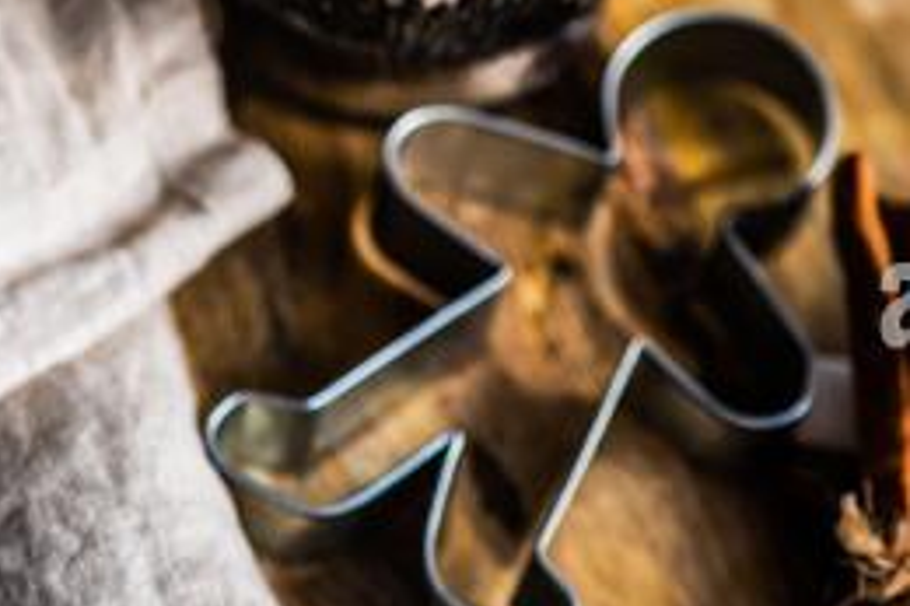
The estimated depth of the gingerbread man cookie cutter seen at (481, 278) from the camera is 40.7 cm.
